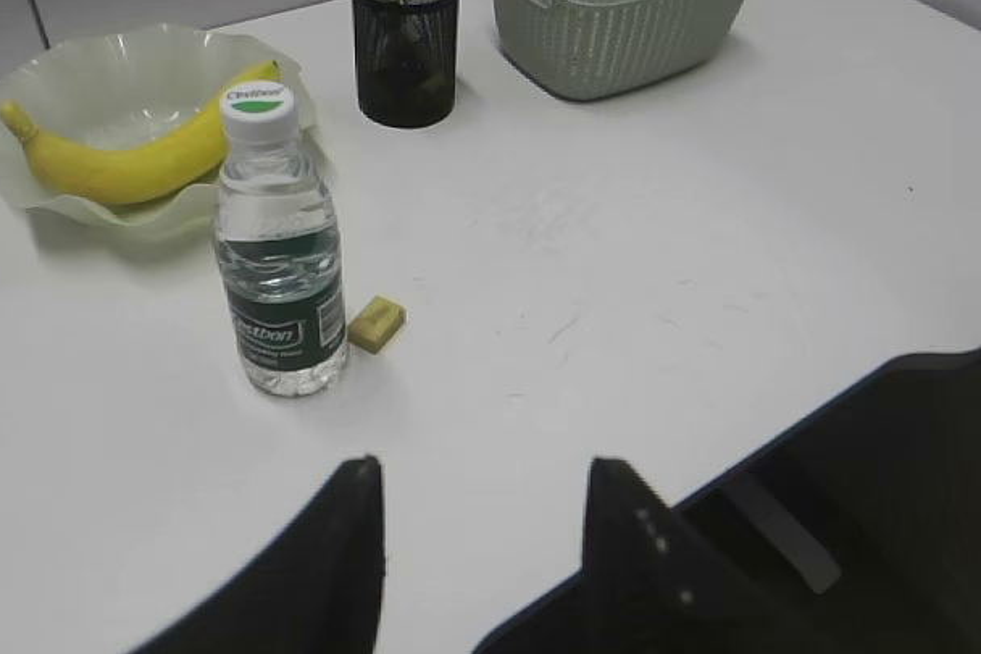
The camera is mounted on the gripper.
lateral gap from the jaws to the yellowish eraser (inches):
left by 2
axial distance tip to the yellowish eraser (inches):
13
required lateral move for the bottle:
left
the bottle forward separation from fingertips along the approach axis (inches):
9
